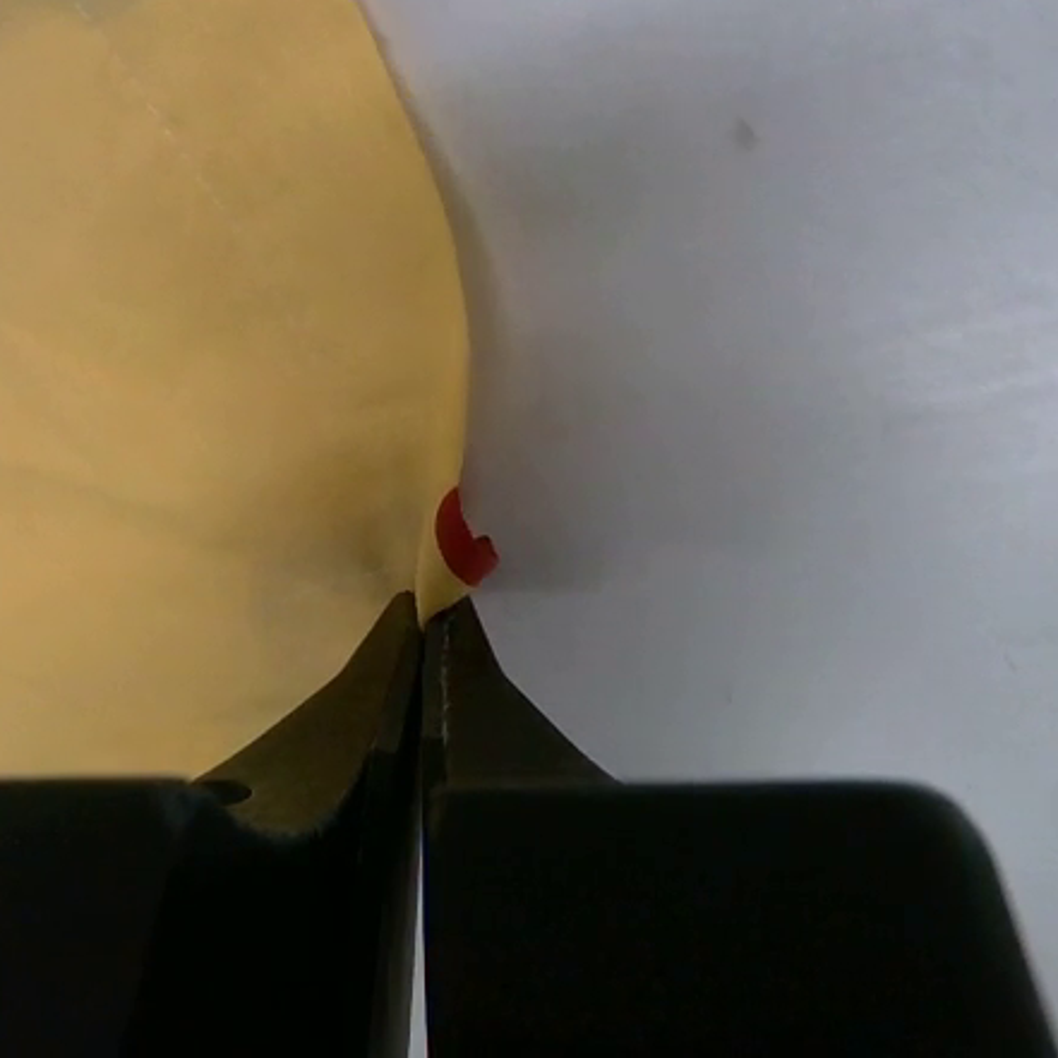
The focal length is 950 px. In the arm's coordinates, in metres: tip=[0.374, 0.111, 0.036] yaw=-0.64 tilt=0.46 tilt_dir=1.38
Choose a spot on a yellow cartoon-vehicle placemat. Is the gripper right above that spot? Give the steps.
Yellow cartoon-vehicle placemat: pixel (82, 361)
Where the gripper would land: (441, 596)
Error right in the picture ≈ -0.052 m
Error up in the picture ≈ 0.038 m
Picture right, in the arm's axes = (cos(yaw), sin(yaw)) = (cos(-0.64), sin(-0.64)) = (0.802, -0.597)
Picture up, in the arm's axes = (-sin(yaw), cos(yaw)) = (0.597, 0.802)
Move = error right · picture right + error up · picture up = -0.052 · (0.802, -0.597) + 0.038 · (0.597, 0.802) = (-0.019, 0.062) m
Goal = tip + move = (0.374, 0.111) + (-0.019, 0.062) = (0.355, 0.173) m
Distance to move = √((-0.019)² + 0.062²) = 0.065 m
Lined up (within 0.02 m)? 0.065 ≥ 0.02, so no
